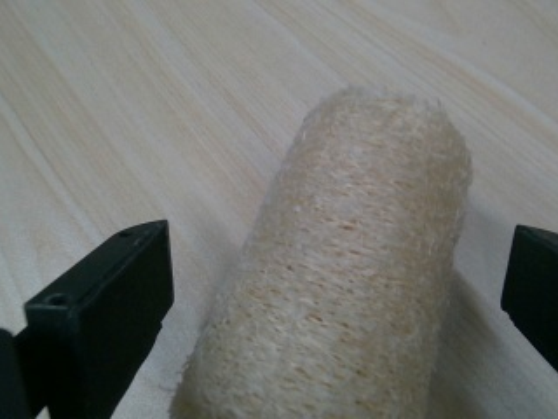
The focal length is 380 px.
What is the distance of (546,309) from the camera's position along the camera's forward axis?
0.07 metres

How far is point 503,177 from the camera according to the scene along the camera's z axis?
0.395 ft

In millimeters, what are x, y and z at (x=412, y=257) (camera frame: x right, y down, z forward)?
(26, 9, 72)

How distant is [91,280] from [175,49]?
0.393ft

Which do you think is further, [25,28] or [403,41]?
[25,28]

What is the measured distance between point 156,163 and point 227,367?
0.288 feet

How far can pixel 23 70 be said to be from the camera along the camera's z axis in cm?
15.9

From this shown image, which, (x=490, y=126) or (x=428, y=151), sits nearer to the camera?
(x=428, y=151)

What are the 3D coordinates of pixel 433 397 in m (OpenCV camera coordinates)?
(0.041, 0.050, 0.099)

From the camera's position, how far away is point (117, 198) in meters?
0.13

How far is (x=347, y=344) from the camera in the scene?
65mm

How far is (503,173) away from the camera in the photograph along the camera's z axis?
0.12 meters

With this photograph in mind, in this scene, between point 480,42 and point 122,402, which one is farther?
point 480,42

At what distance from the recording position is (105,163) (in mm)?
138

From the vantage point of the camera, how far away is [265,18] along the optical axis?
6.21 inches

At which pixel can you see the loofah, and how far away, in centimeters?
(347, 269), 6.9 centimeters

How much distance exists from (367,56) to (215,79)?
0.06m

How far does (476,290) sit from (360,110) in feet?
0.22
